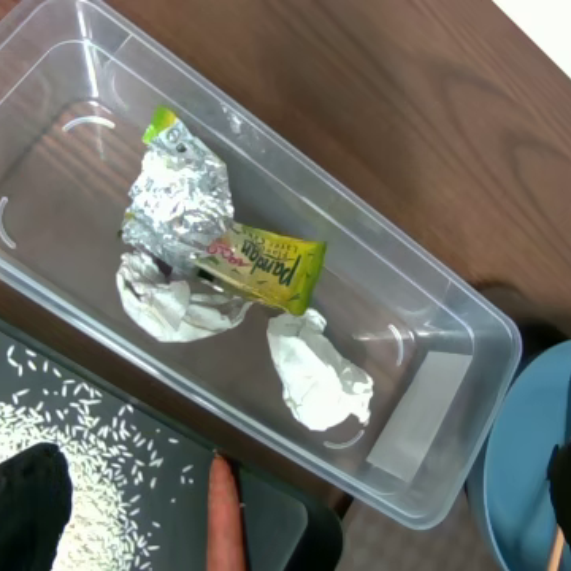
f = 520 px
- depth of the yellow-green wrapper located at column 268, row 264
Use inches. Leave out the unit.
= 12.7
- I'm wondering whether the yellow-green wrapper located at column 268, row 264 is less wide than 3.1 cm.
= No.
